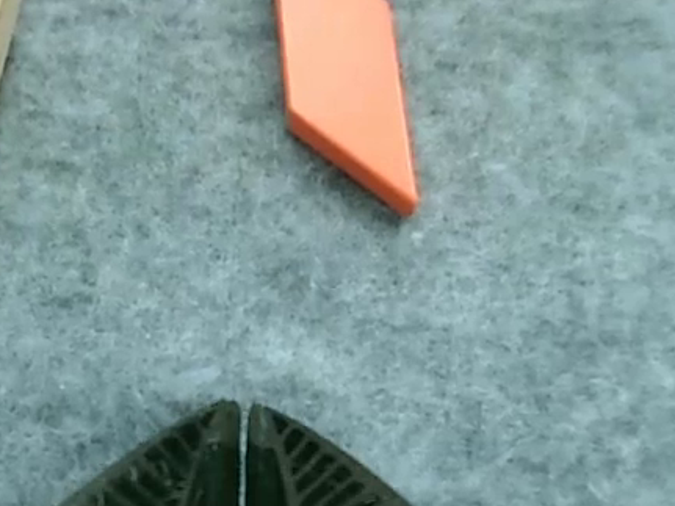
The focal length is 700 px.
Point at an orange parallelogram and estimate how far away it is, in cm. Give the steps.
Location: (346, 108)
Edges: (284, 78), (399, 62)
Span in pixels = √((399 − 284)² + (78 − 62)²) = 116 px
Physical span ≈ 2.5 cm
Distance = focal length × physical span / span in pixels = 700 × 2.5 / 116 = 15.1 cm
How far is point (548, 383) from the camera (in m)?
0.144
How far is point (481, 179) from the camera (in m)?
0.156
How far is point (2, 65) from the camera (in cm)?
16.5
